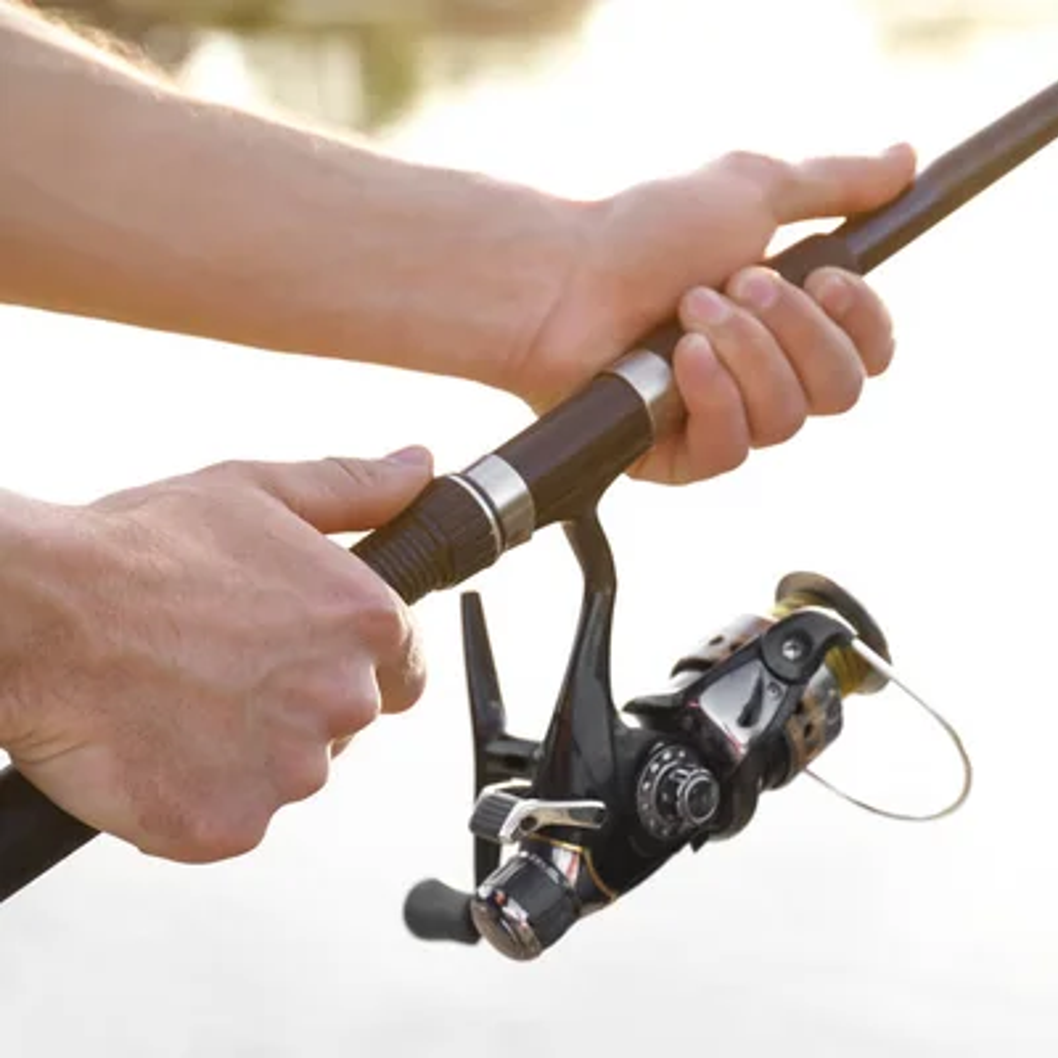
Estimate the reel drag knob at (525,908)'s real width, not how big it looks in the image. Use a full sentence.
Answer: The real width of the reel drag knob at (525,908) is roughly 0.028 meters.
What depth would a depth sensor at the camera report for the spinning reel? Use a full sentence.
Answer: Seen from the camera, the spinning reel lies at a depth of 1.057 meters.
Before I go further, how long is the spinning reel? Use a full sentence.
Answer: The real-world length of the spinning reel comes to approximately 0.157 meters.
